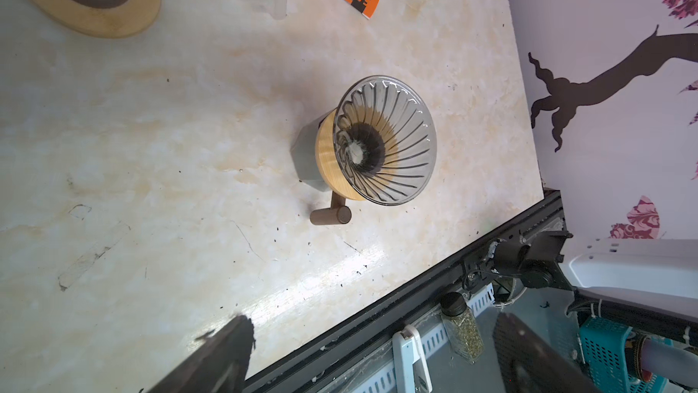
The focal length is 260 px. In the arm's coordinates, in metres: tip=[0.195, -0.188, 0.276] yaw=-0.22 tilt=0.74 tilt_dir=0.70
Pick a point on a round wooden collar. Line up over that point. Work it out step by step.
Round wooden collar: pixel (118, 17)
Where the gripper would land: (266, 248)
Error right in the picture ≈ -0.145 m
Error up in the picture ≈ 0.217 m
Picture right, in the arm's axes = (cos(yaw), sin(yaw)) = (cos(-0.22), sin(-0.22)) = (0.976, -0.218)
Picture up, in the arm's axes = (-sin(yaw), cos(yaw)) = (0.218, 0.976)
Move = error right × picture right + error up × picture up = -0.145 × (0.976, -0.218) + 0.217 × (0.218, 0.976) = (-0.094, 0.243) m
Target = tip + move = (0.195, -0.188) + (-0.094, 0.243) = (0.101, 0.055) m
Distance to move = √((-0.094)² + 0.243²) = 0.261 m
Lined up to begin with (within 0.02 m)? 0.261 ≥ 0.02, so no
